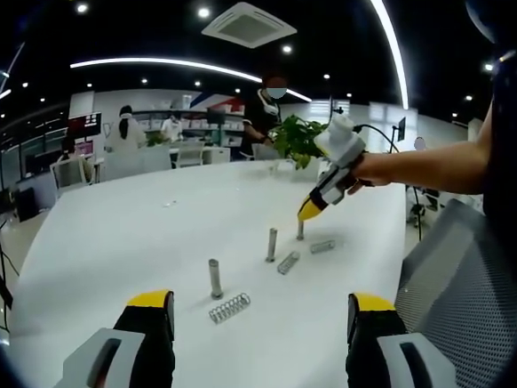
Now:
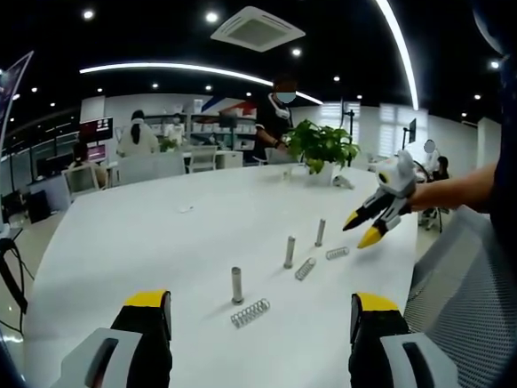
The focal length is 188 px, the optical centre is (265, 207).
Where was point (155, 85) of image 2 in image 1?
[144, 81]
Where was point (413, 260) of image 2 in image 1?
[402, 254]
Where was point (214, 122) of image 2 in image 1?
[202, 118]
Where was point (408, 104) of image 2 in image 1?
[398, 103]
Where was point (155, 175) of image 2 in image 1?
[141, 170]
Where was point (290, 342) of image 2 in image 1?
[272, 338]
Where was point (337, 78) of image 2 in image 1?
[327, 76]
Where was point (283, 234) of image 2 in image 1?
[266, 227]
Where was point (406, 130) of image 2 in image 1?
[395, 128]
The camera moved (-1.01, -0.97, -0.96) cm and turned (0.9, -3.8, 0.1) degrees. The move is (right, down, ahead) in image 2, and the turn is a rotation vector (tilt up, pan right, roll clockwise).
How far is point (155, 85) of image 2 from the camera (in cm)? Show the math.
Same point in image 1: (144, 81)
Lens distortion: too large to triangulate
Depth ≈ 352.3 cm
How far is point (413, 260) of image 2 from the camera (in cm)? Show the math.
Same point in image 1: (402, 254)
Lens distortion: too large to triangulate
Depth ≈ 30.9 cm
